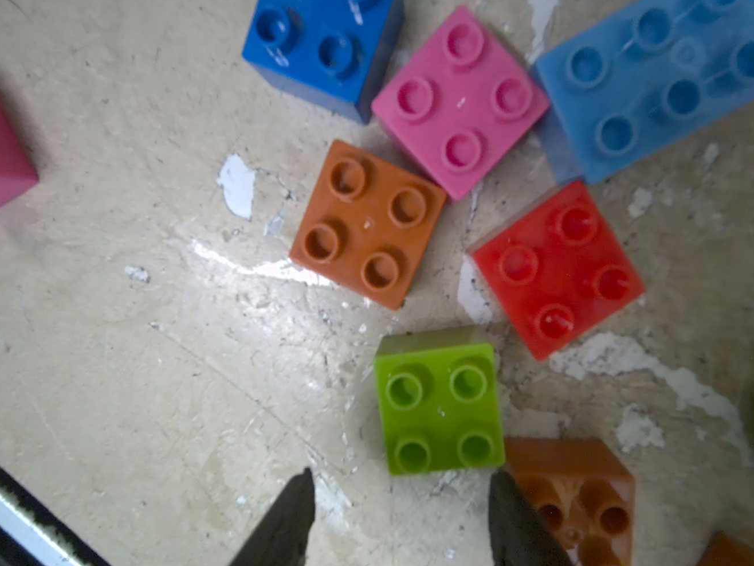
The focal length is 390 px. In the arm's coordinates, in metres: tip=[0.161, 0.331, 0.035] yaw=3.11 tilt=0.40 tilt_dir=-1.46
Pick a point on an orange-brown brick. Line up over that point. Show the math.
Orange-brown brick: pixel (372, 216)
Going straight down, the gripper lands at: (401, 483)
Error right in the image: about -0.008 m
Error up in the image: about 0.064 m
Image right, in the arm's axes = (cos(yaw), sin(yaw)) = (cos(3.11), sin(3.11)) = (-1.000, 0.032)
Image up, in the arm's axes = (-sin(yaw), cos(yaw)) = (-0.032, -1.000)
Move = error right * image right + error up * image up = -0.008 * (-1.000, 0.032) + 0.064 * (-0.032, -1.000) = (0.006, -0.064) m
New position = tip + move = (0.161, 0.331) + (0.006, -0.064) = (0.167, 0.267) m
Length of the move = sqrt(0.006^2 + (-0.064)^2) = 0.064 m
Lined up before moving (within 0.02 m)? 0.064 >= 0.02, so no
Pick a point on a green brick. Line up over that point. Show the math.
Green brick: pixel (432, 369)
Going straight down, the gripper lands at: (401, 483)
Error right in the image: about 0.008 m
Error up in the image: about 0.027 m
Image right, in the arm's axes = (cos(yaw), sin(yaw)) = (cos(3.11), sin(3.11)) = (-1.000, 0.032)
Image up, in the arm's axes = (-sin(yaw), cos(yaw)) = (-0.032, -1.000)
Move = error right * image right + error up * image up = 0.008 * (-1.000, 0.032) + 0.027 * (-0.032, -1.000) = (-0.009, -0.027) m
New position = tip + move = (0.161, 0.331) + (-0.009, -0.027) = (0.152, 0.304) m
Length of the move = sqrt((-0.009)^2 + (-0.027)^2) = 0.028 m
Lined up before moving (within 0.02 m)? 0.028 >= 0.02, so no
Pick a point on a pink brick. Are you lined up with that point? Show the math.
Pink brick: pixel (463, 101)
Going straight down, the gripper lands at: (401, 483)
Error right in the image: about 0.014 m
Error up in the image: about 0.089 m
Image right, in the arm's axes = (cos(yaw), sin(yaw)) = (cos(3.11), sin(3.11)) = (-1.000, 0.032)
Image up, in the arm's axes = (-sin(yaw), cos(yaw)) = (-0.032, -1.000)
Move = error right * image right + error up * image up = 0.014 * (-1.000, 0.032) + 0.089 * (-0.032, -1.000) = (-0.017, -0.089) m
New position = tip + move = (0.161, 0.331) + (-0.017, -0.089) = (0.144, 0.242) m
Length of the move = sqrt((-0.017)^2 + (-0.089)^2) = 0.091 m
Lined up (within 0.02 m)? 0.091 >= 0.02, so no
